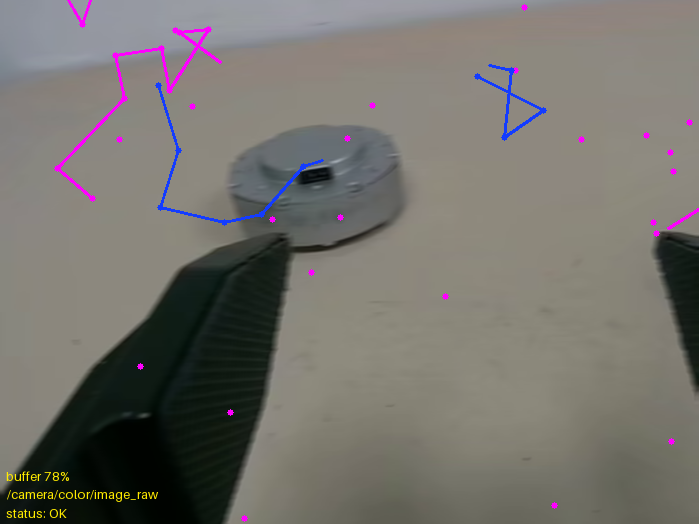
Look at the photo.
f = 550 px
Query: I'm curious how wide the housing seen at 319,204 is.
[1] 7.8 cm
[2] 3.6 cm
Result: [1]
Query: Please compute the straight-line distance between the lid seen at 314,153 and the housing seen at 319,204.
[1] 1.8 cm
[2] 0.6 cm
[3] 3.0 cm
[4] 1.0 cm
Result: [3]
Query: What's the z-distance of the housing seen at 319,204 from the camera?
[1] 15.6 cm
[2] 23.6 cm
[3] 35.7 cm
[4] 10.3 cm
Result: [2]
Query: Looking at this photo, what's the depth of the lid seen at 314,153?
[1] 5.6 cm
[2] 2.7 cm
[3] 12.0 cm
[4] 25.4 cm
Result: [4]
